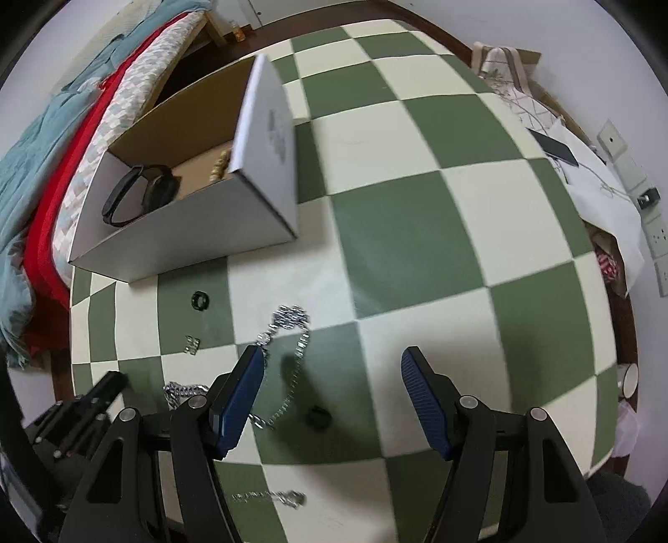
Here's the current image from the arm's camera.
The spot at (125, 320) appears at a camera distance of 17.7 cm.
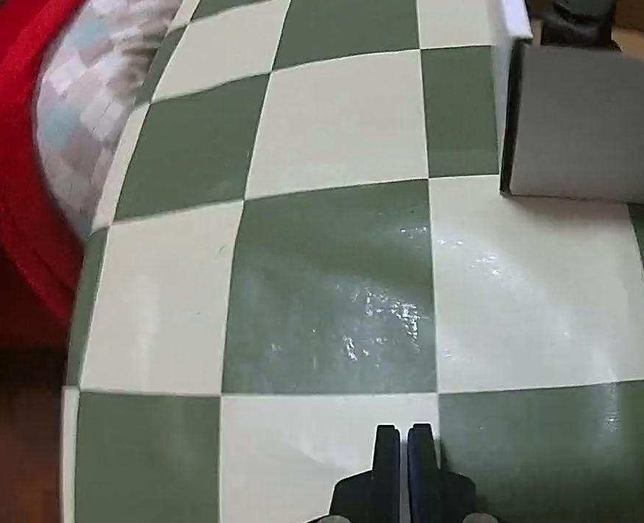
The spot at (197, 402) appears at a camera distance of 15.2 cm.
